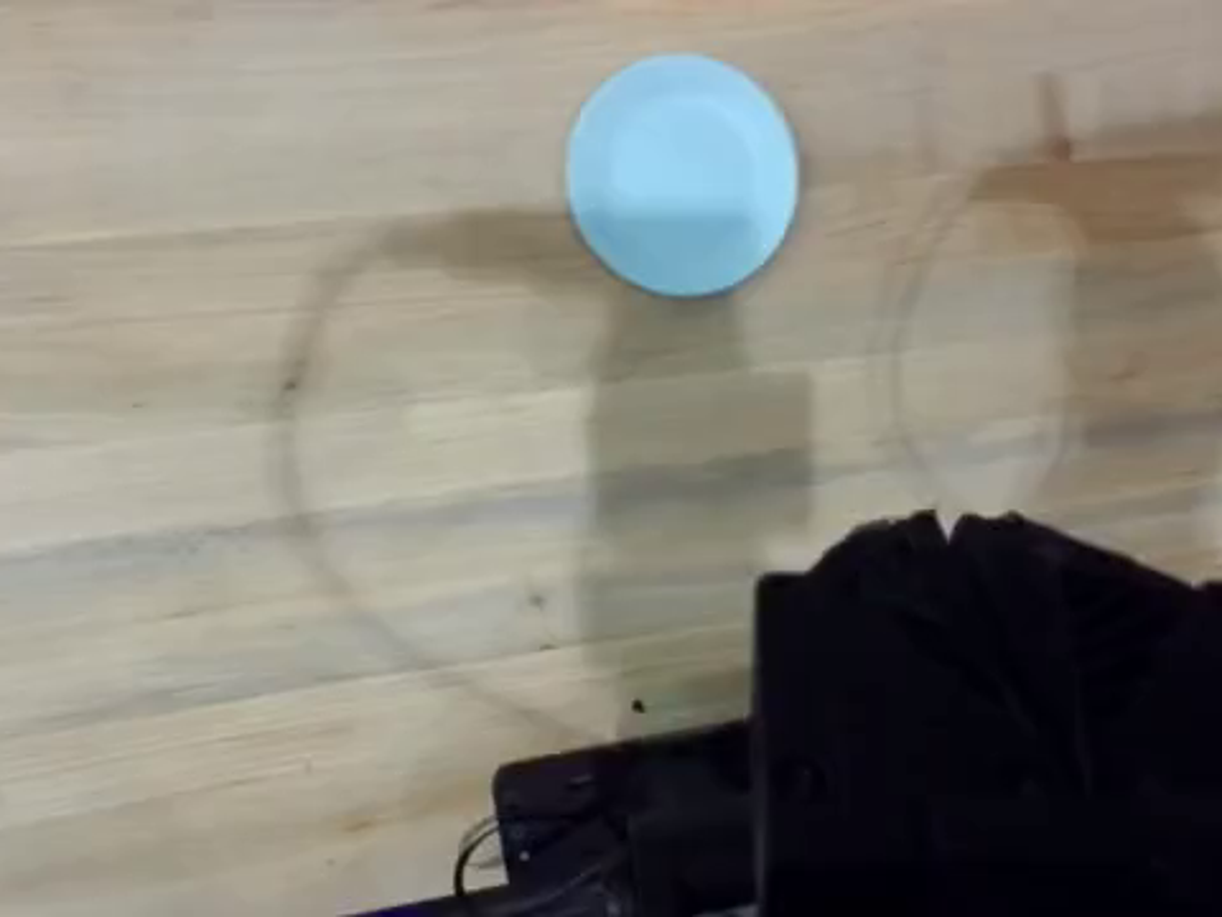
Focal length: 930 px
How much jaw opening does the blue plate require in cm? -> 11.6
Please tell me the depth of the blue plate as seen from the camera. (Unit: cm) -> 46.4
